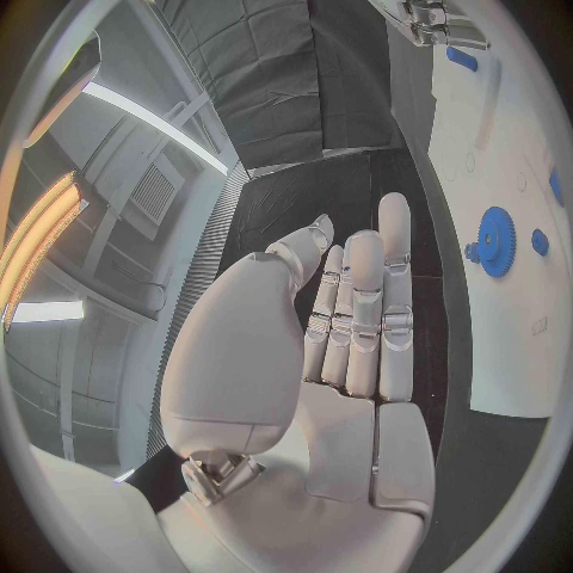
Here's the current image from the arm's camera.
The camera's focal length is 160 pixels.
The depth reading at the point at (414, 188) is 699 millimetres.
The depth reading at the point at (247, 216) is 1149 millimetres.
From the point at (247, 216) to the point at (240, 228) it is 91 millimetres.
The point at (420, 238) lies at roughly 625 millimetres from the camera.
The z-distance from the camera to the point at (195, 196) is 1768 millimetres.
